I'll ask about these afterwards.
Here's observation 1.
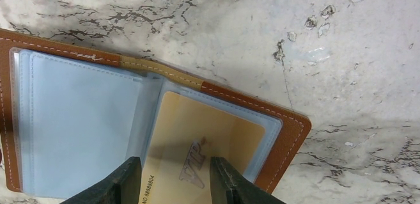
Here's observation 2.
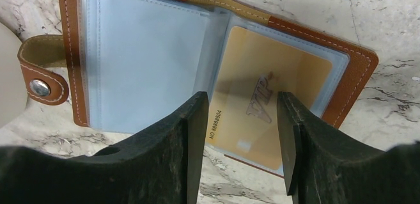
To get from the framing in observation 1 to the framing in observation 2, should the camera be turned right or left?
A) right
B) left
B) left
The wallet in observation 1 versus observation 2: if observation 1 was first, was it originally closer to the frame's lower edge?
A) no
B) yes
B) yes
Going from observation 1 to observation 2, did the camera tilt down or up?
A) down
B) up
A) down
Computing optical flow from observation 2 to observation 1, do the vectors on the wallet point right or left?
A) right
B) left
B) left
